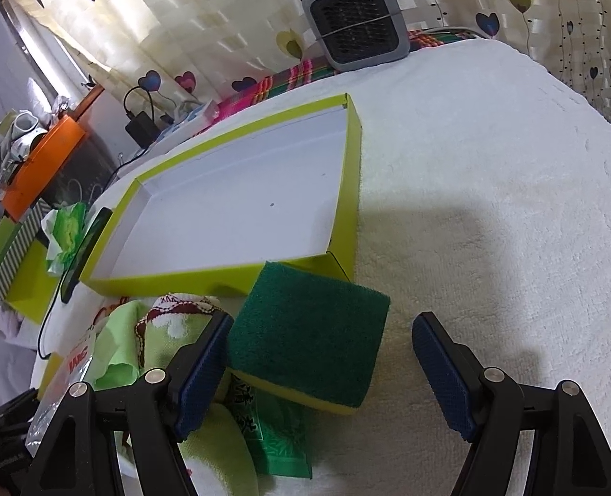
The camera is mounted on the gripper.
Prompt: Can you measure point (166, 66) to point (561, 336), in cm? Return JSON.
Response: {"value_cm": 66.0}

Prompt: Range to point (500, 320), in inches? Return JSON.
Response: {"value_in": 4.0}

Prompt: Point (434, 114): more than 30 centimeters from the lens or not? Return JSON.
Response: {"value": false}

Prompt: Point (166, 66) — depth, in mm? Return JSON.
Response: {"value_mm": 445}

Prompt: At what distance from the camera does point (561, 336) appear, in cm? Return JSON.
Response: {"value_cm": 8.3}

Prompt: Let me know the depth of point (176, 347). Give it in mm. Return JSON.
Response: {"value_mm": 109}

